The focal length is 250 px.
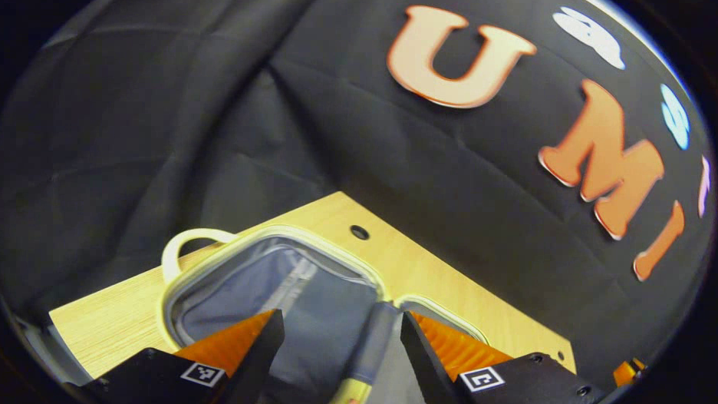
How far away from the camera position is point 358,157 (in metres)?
0.690

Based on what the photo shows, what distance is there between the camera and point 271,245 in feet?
1.200

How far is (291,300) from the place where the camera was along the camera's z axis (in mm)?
295

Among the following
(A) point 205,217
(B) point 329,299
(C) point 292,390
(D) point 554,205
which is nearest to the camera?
(C) point 292,390

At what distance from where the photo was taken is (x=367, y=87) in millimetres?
591

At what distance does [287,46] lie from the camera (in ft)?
1.977

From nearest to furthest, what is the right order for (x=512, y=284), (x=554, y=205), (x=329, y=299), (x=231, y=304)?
(x=231, y=304) → (x=329, y=299) → (x=554, y=205) → (x=512, y=284)

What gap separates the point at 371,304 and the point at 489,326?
397mm

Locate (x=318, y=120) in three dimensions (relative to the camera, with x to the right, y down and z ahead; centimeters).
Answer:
(-11.7, -27.3, 68.3)

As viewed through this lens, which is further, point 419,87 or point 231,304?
point 419,87

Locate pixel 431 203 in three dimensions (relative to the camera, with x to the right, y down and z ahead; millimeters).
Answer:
(198, 5, 649)

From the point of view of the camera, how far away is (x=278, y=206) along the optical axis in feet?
2.606

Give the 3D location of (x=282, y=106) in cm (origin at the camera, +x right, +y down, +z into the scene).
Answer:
(-23.3, -34.0, 68.6)

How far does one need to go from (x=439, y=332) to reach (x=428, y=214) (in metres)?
0.576

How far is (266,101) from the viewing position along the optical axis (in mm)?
671

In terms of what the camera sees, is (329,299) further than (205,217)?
No

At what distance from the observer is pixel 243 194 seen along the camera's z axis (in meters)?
0.758

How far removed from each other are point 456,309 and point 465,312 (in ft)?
0.098

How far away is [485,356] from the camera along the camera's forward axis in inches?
3.05

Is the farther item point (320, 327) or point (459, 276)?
point (459, 276)

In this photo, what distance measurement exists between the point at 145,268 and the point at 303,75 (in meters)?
0.942

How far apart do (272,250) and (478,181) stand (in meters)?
0.503

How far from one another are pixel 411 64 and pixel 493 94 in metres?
0.218
